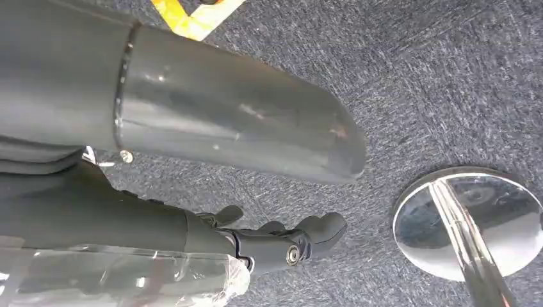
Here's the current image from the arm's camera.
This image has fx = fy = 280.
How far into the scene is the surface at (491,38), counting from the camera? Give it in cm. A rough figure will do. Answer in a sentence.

The surface at (491,38) lies at roughly 51 cm from the camera.

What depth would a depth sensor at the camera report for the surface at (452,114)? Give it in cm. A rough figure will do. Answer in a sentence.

The surface at (452,114) sits 58 cm from the camera.

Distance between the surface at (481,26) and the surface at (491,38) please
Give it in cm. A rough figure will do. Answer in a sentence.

The vector from the surface at (481,26) to the surface at (491,38) has a length of 3 cm.

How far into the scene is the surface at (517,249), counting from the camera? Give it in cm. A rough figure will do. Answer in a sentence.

The image puts the surface at (517,249) at a depth of 58 cm.

